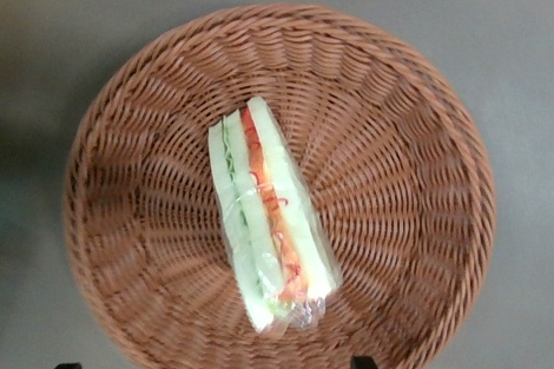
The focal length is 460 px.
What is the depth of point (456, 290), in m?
0.318
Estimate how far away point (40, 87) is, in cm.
34.2
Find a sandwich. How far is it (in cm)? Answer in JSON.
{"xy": [263, 217], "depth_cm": 26.3}
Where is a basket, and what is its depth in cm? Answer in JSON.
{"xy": [140, 127], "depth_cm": 32.3}
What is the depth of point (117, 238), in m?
0.339
